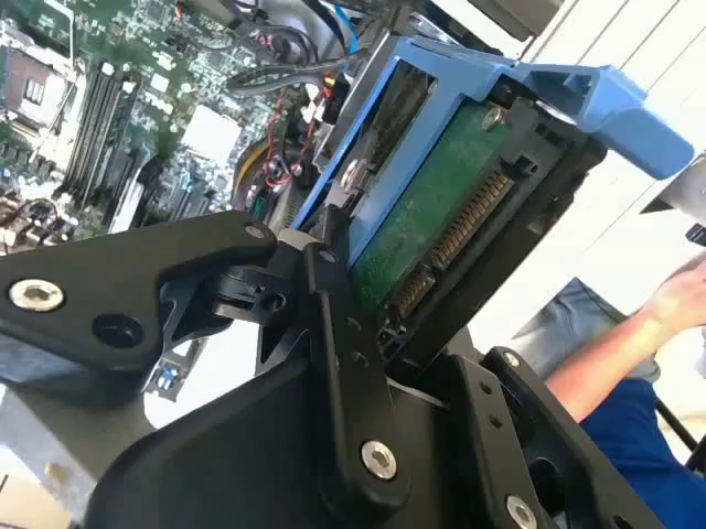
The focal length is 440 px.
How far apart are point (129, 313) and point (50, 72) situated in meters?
0.443

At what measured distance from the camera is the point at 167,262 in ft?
0.272

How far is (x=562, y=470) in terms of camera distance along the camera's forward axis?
0.313 feet

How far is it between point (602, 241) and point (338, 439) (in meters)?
0.531

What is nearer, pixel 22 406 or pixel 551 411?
pixel 22 406

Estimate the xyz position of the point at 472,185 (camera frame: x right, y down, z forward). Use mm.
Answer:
(27, -17, 97)

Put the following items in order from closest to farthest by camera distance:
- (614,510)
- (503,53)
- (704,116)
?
(614,510) < (503,53) < (704,116)

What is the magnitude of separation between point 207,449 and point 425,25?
26.7 cm

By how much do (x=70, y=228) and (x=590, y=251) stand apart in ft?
1.932

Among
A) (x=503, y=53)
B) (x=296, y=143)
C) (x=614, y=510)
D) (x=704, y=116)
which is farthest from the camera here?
(x=704, y=116)

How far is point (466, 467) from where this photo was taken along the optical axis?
0.080 metres

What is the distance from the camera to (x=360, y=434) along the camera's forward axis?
67 mm

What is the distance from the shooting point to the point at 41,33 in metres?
0.382

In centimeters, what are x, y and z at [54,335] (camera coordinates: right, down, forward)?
(-4.1, 1.0, 6.0)

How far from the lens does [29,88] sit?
402 mm

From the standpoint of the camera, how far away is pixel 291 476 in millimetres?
64

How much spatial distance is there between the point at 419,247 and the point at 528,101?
40 millimetres

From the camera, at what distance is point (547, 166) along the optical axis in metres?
0.089

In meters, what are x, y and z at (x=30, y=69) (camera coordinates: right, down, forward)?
(-0.292, -0.175, 0.393)

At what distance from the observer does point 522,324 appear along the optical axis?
56.7 centimetres

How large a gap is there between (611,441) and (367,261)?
0.816 m

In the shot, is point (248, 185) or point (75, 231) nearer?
point (248, 185)
